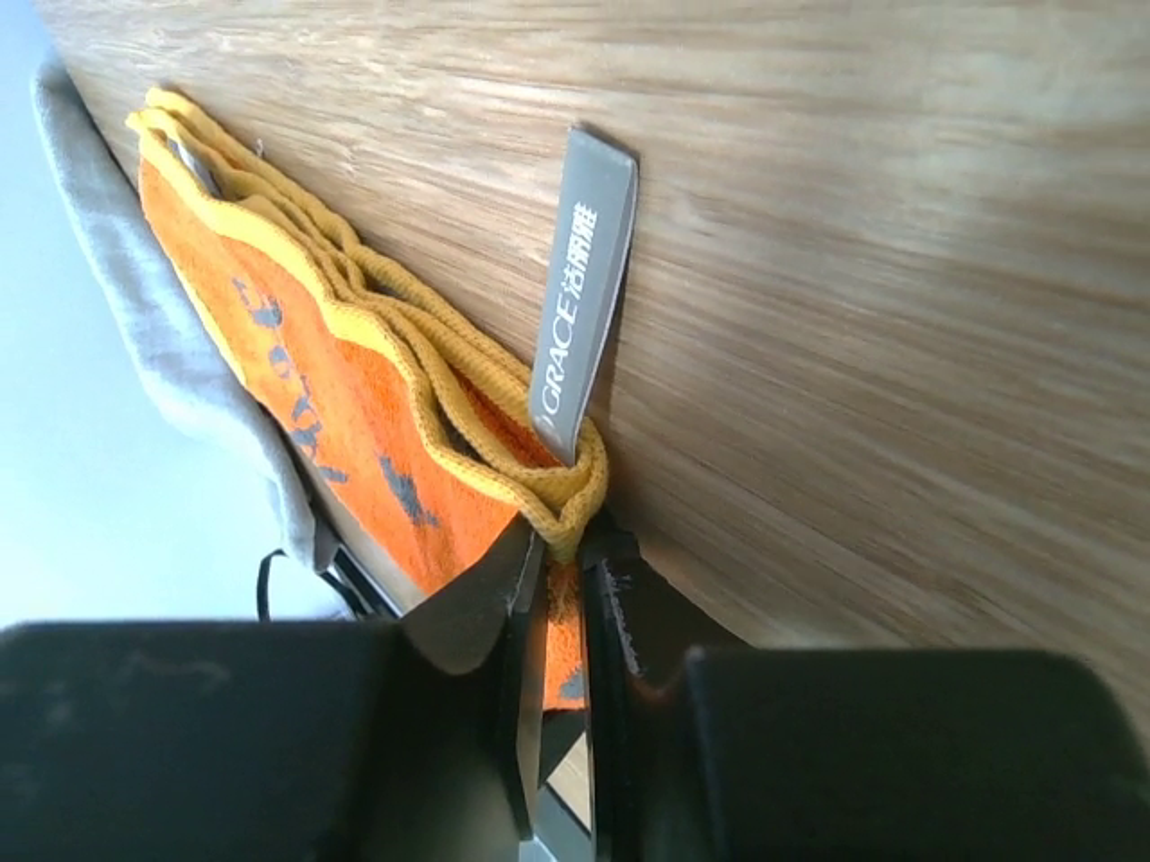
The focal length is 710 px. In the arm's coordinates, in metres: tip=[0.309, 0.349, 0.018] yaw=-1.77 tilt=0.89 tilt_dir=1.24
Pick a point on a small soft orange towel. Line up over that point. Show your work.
Small soft orange towel: pixel (389, 390)
Spot straight below the gripper: (583, 503)
Error right in the picture ≈ -0.054 m
Error up in the picture ≈ 0.004 m
Picture right, in the arm's axes = (cos(yaw), sin(yaw)) = (cos(-1.77), sin(-1.77)) = (-0.198, -0.980)
Picture up, in the arm's axes = (-sin(yaw), cos(yaw)) = (0.980, -0.198)
Move = error right × picture right + error up × picture up = -0.054 × (-0.198, -0.980) + 0.004 × (0.980, -0.198) = (0.015, 0.052) m
Goal = tip + move = (0.309, 0.349) + (0.015, 0.052) = (0.324, 0.401) m
Distance to move = √(0.015² + 0.052²) = 0.054 m
Already lined up (within 0.02 m)? 0.054 ≥ 0.02, so no
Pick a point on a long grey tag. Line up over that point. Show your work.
Long grey tag: pixel (601, 175)
Spot straight below the gripper: (583, 503)
Error right in the picture ≈ 0.006 m
Error up in the picture ≈ 0.076 m
Picture right, in the arm's axes = (cos(yaw), sin(yaw)) = (cos(-1.77), sin(-1.77)) = (-0.198, -0.980)
Picture up, in the arm's axes = (-sin(yaw), cos(yaw)) = (0.980, -0.198)
Move = error right × picture right + error up × picture up = 0.006 × (-0.198, -0.980) + 0.076 × (0.980, -0.198) = (0.073, -0.021) m
Goal = tip + move = (0.309, 0.349) + (0.073, -0.021) = (0.382, 0.328) m
Distance to move = √(0.073² + (-0.021)²) = 0.076 m
Already lined up (within 0.02 m)? 0.076 ≥ 0.02, so no
